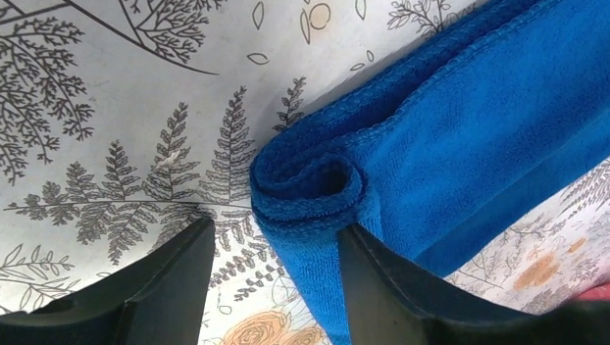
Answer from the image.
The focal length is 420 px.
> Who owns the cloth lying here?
Can't tell from the photo.
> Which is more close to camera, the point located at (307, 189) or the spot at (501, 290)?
the point located at (307, 189)
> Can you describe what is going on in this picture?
A folded blue cloth lies across a pale surface printed with dark fern-like leaves and some orange-brown patches. Two dark gripper fingers reach in from the bottom, with one of them by the folded end of the cloth. A bit of something red shows at the lower right edge.
